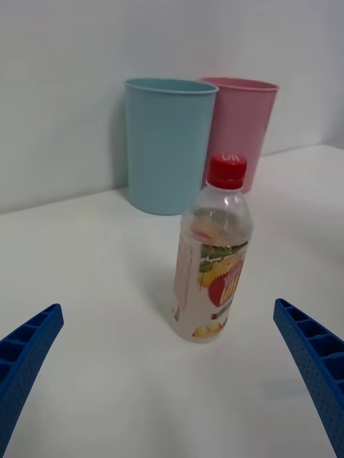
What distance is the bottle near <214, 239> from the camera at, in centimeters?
Maybe 24.3 cm.
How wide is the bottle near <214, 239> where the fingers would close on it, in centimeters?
Around 6.3 cm, I'd say.
